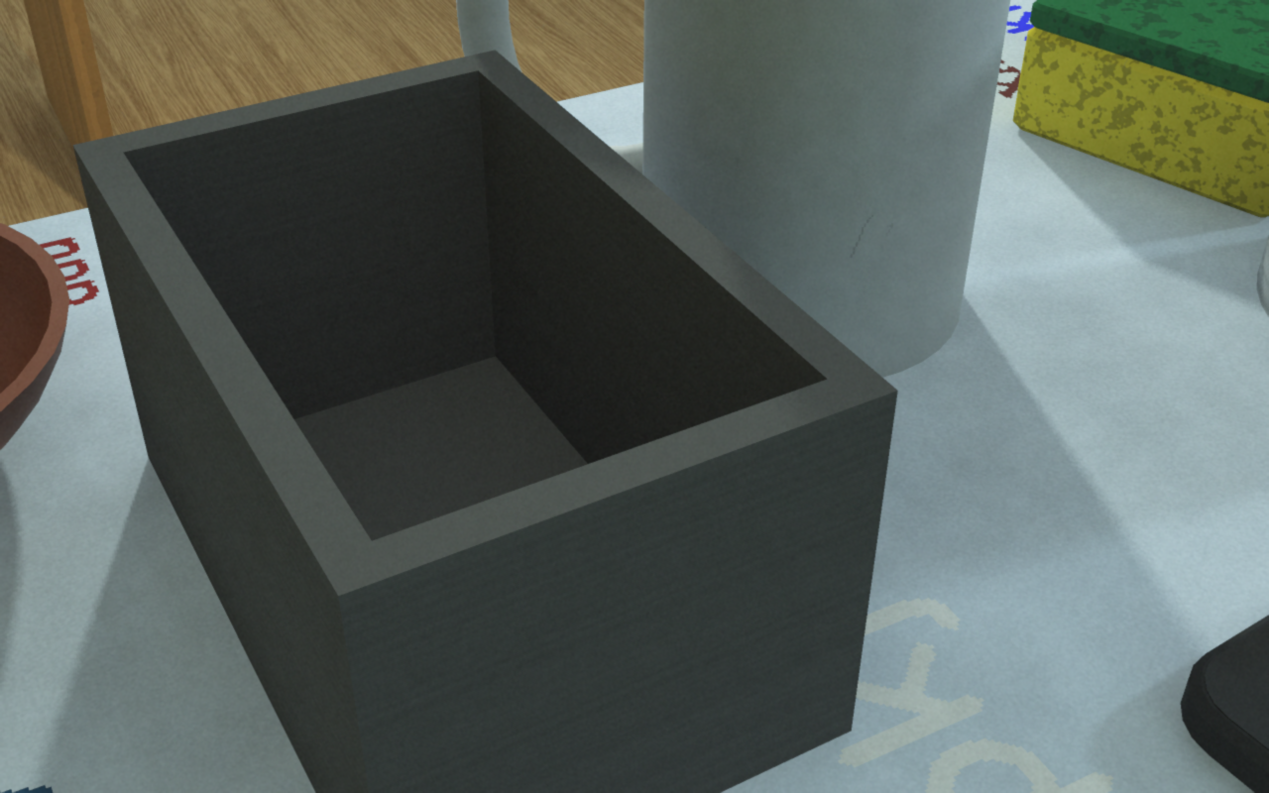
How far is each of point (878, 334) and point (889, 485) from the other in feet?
0.108

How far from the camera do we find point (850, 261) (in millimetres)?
275

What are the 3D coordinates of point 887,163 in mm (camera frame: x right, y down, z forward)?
(44, -41, 264)

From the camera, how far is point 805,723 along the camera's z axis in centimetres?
21.6

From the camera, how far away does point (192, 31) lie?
2.684m

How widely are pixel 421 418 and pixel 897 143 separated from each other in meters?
0.098

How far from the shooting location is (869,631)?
0.240m

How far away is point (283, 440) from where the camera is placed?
0.178 meters

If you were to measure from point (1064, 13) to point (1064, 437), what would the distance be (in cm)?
12.4

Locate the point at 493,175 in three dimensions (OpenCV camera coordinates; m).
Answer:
(-0.025, -0.039, 0.266)

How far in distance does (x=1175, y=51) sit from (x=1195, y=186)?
32 millimetres

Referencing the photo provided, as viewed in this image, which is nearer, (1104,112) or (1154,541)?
(1154,541)

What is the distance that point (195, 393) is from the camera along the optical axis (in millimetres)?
201

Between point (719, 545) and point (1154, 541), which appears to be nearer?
point (719, 545)

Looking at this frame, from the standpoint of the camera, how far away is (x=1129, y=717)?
22.6 cm

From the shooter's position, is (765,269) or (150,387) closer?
(150,387)

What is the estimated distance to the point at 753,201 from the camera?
271 millimetres
